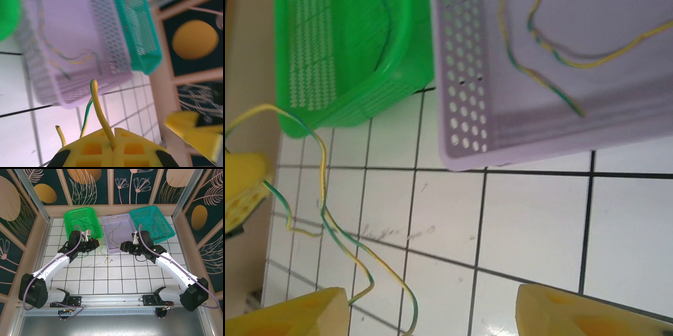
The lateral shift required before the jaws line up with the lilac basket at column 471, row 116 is 1.7 in to the right.
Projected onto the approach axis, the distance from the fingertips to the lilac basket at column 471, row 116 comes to 8.8 in.
